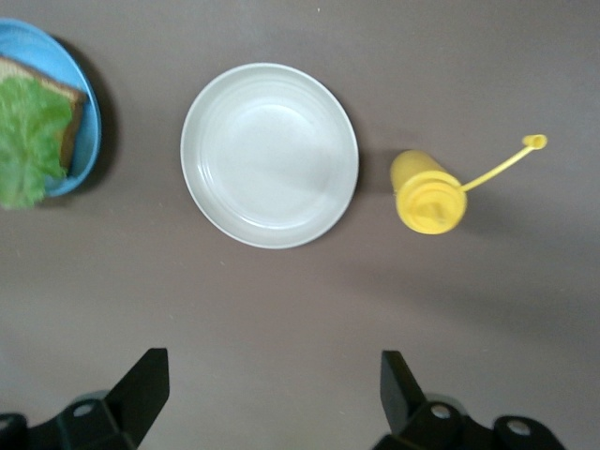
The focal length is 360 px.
Please state the horizontal and vertical adjustment that aligns the gripper's axis with the yellow squeeze bottle at x=429, y=196. [cm] No need to be exact. Answer: right: 10 cm / up: 7 cm
How far away does the yellow squeeze bottle at x=429, y=196 sit from the point where this was shot? [cm] No need to be exact. Answer: ~25 cm
you're the gripper. is the lettuce leaf at x=36, y=114 less than 70 cm from your fingertips? Answer: yes
